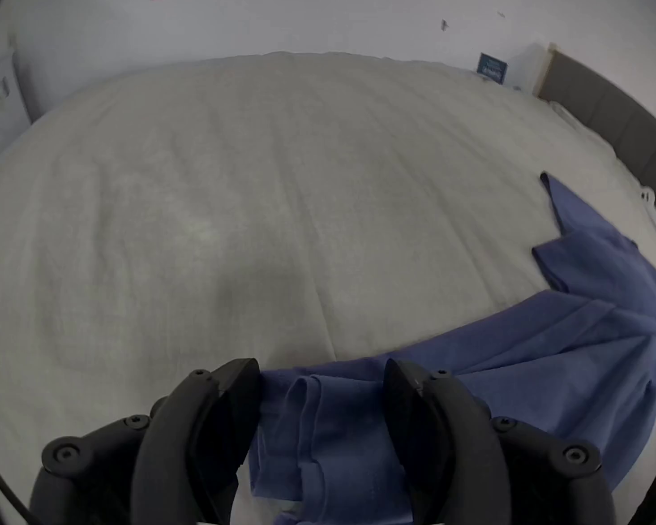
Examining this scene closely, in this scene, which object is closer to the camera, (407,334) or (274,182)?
(407,334)

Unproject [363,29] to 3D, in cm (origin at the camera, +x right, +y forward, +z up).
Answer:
(12.7, 60.4, 77.4)

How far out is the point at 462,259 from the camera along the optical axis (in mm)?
153

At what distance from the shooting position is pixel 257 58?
477 millimetres

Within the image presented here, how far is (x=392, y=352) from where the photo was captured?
11.5 cm

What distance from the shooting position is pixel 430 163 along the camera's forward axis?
8.47 inches

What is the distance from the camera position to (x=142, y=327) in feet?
0.350

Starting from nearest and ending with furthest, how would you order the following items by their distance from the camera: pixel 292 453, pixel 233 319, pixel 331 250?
pixel 292 453
pixel 233 319
pixel 331 250

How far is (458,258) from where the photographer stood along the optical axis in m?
0.153

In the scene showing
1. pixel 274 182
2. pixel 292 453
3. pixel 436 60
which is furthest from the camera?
pixel 436 60

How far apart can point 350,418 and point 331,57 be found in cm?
73.1

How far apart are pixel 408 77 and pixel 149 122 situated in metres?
0.512

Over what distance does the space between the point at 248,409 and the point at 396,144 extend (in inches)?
9.75

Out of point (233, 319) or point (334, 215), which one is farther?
point (334, 215)

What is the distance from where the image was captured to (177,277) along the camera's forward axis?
0.125m

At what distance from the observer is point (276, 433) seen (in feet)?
0.313

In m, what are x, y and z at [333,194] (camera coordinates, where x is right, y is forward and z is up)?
(0.004, 0.174, 0.048)

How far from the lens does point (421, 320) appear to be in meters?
0.126

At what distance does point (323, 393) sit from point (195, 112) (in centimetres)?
32.2

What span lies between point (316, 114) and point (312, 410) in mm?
278

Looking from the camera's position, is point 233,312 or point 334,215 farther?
point 334,215

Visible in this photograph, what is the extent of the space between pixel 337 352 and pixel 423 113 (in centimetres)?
33.4

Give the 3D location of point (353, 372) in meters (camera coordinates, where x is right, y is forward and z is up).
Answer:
(0.012, 0.111, -0.051)
